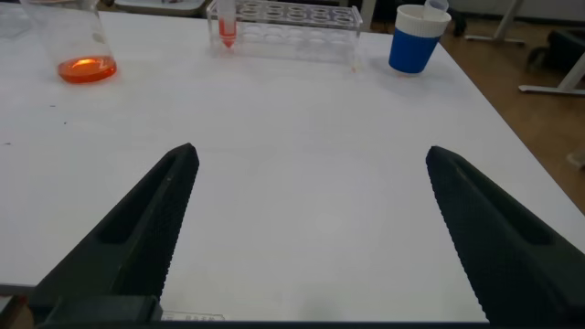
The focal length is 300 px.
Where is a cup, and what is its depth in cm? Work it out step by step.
Location: (419, 31)
Edges: (406, 72), (422, 19)
Span in the image = √((422 - 406)² + (72 - 19)²) = 55 px
Physical span ≈ 8.3 cm
Depth = focal length × physical span / span in the image = 300 × 8.3 / 55 = 45.3 cm
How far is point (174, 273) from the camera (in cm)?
22.8
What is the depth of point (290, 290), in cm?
22.6
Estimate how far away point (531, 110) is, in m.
1.859
